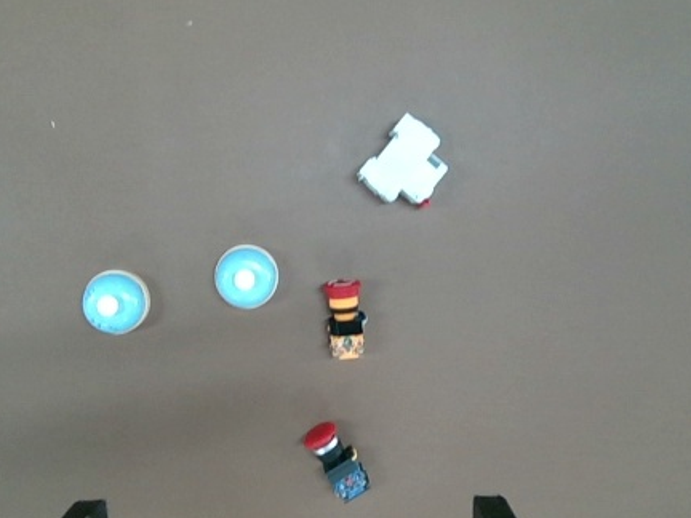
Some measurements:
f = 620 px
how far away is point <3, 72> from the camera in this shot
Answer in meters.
0.603 m
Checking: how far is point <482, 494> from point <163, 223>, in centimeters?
44.8 cm
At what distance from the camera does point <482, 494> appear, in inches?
26.4 in
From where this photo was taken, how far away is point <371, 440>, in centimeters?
65.8 cm
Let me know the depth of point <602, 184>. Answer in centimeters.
65.8 cm
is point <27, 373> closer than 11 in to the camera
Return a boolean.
false
